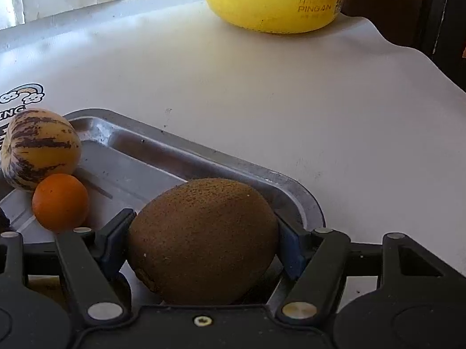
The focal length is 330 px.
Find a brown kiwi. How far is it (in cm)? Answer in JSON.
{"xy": [200, 243], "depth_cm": 10.1}
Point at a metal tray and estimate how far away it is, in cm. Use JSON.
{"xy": [131, 161], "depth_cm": 21.2}
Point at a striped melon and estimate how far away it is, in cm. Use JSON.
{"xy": [42, 145], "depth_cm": 16.9}
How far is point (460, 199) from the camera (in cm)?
17.1
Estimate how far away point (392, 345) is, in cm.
4.3
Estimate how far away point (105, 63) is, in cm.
32.4
